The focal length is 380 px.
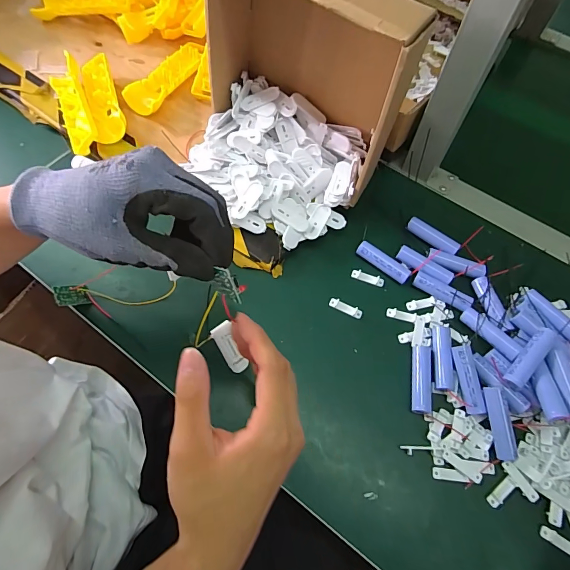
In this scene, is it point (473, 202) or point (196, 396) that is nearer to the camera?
point (196, 396)

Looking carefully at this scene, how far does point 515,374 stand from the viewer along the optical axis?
347mm

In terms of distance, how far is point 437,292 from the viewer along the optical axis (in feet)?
1.35

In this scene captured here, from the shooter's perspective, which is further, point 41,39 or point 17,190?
point 41,39

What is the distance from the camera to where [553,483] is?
0.33m

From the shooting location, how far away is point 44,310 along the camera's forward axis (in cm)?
66.9

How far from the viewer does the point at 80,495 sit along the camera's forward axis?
0.36 meters

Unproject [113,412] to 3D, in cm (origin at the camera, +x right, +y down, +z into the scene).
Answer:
(-20.3, 15.1, 44.6)

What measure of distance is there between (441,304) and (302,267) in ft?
0.52

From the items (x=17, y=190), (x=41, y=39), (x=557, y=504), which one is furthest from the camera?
(x=41, y=39)

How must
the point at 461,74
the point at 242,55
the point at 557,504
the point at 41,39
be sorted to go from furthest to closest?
the point at 41,39
the point at 242,55
the point at 461,74
the point at 557,504

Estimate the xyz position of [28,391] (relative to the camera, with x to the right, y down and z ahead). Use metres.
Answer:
(-0.249, 0.104, 0.366)

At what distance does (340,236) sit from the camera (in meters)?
0.46

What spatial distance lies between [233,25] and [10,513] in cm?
51.4

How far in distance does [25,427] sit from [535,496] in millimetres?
453

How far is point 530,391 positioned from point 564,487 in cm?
8.1

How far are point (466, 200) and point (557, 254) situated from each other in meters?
0.12

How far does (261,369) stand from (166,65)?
510mm

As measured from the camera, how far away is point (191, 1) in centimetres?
59.1

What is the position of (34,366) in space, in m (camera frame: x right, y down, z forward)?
(-0.261, 0.085, 0.394)

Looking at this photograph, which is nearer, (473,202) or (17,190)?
(17,190)

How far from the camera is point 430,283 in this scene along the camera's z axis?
0.41 m

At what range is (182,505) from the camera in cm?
22.5
